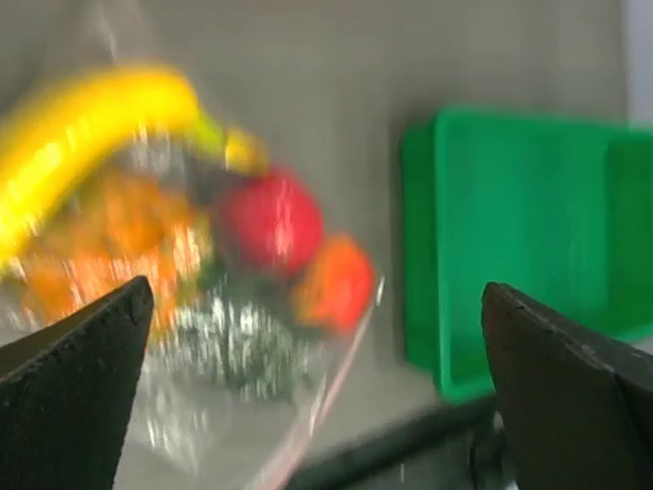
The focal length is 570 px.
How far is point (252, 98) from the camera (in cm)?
44.6
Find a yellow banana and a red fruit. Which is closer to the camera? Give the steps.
Yellow banana: pixel (37, 155), depth ≈ 27.0 cm
Red fruit: pixel (273, 220), depth ≈ 38.7 cm
Compare the depths: 27.0 < 38.7
Answer: yellow banana
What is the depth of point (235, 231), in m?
0.375
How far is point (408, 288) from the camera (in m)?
0.522
